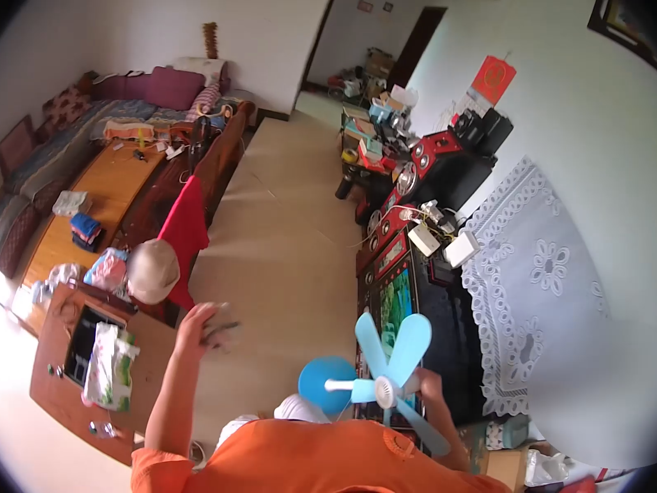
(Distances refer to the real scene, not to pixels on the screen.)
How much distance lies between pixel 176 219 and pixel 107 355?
0.604 m

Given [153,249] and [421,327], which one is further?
[153,249]

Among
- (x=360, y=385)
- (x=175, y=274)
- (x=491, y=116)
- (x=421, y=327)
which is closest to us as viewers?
(x=421, y=327)

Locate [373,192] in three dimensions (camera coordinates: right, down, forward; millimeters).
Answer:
(337, -399, 1821)

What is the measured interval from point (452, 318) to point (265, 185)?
5.148 feet

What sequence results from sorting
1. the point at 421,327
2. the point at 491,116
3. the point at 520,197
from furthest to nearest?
1. the point at 491,116
2. the point at 520,197
3. the point at 421,327

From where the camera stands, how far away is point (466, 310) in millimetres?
1013

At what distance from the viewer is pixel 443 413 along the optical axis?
1.359ft

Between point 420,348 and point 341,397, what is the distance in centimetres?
79.8

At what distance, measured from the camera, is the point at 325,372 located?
3.337ft

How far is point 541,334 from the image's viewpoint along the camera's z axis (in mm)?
626

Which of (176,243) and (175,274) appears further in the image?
(176,243)

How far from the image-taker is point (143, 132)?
60.23 inches

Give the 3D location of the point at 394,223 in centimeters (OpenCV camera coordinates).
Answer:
(36.5, -13.0, 136.2)

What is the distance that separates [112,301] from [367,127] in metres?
2.182

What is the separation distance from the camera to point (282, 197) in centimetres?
185.5

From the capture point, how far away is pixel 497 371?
2.496 feet

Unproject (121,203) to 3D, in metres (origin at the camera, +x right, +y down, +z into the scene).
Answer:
(-1.368, -0.288, 1.234)

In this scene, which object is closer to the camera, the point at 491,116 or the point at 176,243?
the point at 176,243

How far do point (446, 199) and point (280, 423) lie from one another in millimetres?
1482

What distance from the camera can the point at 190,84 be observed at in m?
1.619

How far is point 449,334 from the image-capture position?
41.57 inches

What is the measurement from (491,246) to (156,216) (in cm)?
190.2
